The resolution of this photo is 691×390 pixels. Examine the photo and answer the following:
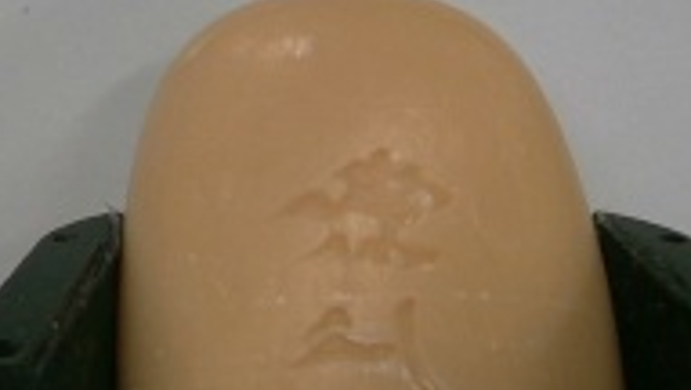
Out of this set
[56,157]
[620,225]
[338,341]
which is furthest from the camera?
[56,157]

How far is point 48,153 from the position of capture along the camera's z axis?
0.13 meters

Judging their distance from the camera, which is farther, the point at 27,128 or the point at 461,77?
the point at 27,128

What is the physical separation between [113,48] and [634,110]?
0.298ft

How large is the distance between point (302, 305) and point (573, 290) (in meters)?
0.03

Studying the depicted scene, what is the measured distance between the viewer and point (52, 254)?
3.28 inches

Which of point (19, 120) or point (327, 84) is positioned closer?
point (327, 84)

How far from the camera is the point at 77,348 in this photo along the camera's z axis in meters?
0.07

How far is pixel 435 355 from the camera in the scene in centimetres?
7.6

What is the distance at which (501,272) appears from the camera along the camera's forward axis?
0.08m

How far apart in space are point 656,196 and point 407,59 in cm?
6.1

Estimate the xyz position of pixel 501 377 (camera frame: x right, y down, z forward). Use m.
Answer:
(0.015, 0.018, 0.077)

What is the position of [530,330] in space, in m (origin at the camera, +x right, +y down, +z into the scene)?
(0.018, 0.014, 0.080)

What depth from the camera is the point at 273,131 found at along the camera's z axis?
86 millimetres

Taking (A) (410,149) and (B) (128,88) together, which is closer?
(A) (410,149)

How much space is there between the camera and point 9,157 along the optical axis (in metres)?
0.12

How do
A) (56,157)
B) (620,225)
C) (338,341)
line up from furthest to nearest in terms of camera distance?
(56,157), (620,225), (338,341)

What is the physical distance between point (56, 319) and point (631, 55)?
0.11 metres

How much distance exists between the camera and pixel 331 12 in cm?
9.7

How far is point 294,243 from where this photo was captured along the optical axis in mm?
80

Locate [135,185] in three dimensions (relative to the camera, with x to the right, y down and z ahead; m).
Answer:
(-0.025, -0.001, 0.090)

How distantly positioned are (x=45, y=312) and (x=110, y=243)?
18mm

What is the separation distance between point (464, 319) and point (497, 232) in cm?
1.1
